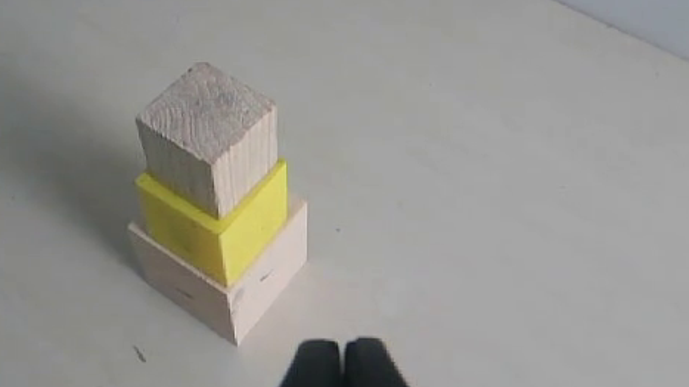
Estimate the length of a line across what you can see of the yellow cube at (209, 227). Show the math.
Physical size ~ 8.1 cm
Edge pixels: (148, 233), (285, 220)
Size in the image = sqrt((285 - 148)**2 + (233 - 220)**2) = 138 px
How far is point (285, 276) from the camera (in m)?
0.505
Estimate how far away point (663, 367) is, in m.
0.495
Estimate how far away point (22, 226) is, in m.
0.537
